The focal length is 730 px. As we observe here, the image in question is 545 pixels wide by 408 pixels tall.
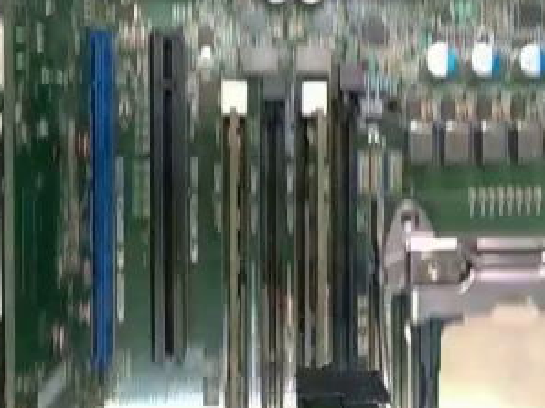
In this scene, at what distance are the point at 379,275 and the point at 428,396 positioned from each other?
36 mm

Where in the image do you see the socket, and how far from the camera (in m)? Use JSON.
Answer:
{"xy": [503, 335], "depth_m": 0.205}

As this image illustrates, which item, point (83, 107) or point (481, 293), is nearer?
point (83, 107)

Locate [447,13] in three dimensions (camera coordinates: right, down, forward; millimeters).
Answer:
(50, -55, 202)

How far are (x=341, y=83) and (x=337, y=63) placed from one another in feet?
0.061

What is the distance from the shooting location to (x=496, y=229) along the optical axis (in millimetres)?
208

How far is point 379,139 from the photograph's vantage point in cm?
20.5

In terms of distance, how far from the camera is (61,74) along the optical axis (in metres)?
0.160

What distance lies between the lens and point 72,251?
0.565 feet

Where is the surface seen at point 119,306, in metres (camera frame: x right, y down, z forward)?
(-0.043, 0.028, 0.208)

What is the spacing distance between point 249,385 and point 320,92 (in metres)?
0.084

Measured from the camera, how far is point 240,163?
202mm

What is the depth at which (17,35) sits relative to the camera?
13.3 centimetres

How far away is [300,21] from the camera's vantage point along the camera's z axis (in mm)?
201

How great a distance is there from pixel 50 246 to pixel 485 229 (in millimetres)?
120

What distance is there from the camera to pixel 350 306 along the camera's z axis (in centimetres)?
20.8

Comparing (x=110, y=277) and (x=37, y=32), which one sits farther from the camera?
(x=110, y=277)

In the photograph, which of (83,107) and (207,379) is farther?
(207,379)
